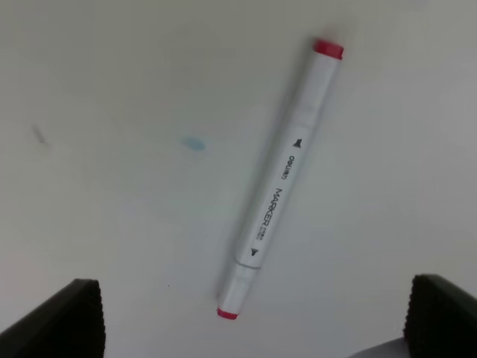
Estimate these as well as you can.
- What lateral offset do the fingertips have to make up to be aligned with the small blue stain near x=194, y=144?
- left by 0.027 metres
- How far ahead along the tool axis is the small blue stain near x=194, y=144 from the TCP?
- about 0.108 metres
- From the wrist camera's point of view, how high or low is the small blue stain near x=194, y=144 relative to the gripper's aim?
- up by 0.007 metres
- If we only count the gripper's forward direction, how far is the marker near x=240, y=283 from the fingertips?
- about 0.102 metres
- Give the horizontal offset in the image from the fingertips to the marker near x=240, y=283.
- left by 0.004 metres
